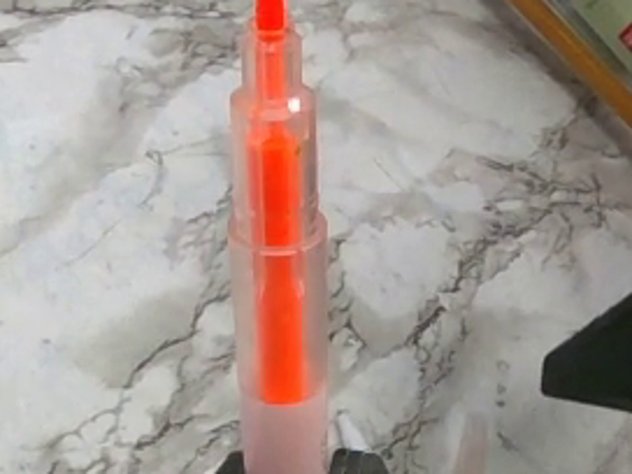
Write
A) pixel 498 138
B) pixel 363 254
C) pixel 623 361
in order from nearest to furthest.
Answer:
pixel 623 361, pixel 363 254, pixel 498 138

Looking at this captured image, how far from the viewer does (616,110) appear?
1.785ft

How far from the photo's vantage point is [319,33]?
19.32 inches

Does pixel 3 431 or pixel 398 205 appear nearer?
pixel 3 431

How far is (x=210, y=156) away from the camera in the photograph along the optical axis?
16.25 inches

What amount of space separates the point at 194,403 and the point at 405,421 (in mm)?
85

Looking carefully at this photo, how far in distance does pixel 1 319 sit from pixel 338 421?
12.3 centimetres

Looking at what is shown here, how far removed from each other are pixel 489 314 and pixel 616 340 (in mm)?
157

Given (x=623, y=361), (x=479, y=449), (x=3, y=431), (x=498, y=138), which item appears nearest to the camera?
(x=623, y=361)

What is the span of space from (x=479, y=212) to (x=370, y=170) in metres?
0.058

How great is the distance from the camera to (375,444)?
1.206 feet

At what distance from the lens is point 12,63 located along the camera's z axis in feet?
1.294

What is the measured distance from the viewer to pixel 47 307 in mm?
340

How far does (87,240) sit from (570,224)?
0.246 metres

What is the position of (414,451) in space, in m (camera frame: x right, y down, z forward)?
(0.037, 0.081, 0.374)

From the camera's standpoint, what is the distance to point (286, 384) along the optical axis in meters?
0.107

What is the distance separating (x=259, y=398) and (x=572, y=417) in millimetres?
340

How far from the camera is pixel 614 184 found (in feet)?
1.750

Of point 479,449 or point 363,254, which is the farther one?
point 363,254

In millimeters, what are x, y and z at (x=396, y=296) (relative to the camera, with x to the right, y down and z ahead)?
(33, 25, 415)

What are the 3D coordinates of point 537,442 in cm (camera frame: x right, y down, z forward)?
(9.1, 8.5, 40.5)

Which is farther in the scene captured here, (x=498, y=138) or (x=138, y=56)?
(x=498, y=138)

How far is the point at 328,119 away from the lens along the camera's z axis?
458 mm
